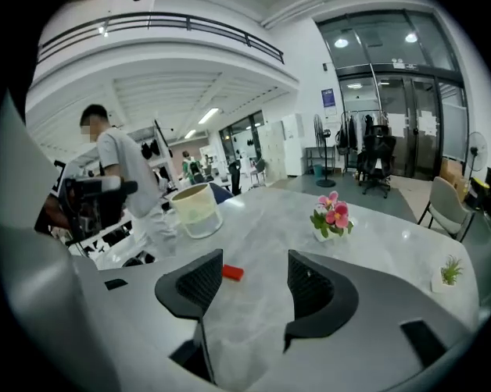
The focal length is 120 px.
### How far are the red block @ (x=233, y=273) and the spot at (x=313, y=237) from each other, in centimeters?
27.2 cm or so.

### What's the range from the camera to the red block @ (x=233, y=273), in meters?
It's roughly 0.291 m from the lens.

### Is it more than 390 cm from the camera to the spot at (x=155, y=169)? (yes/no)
No.

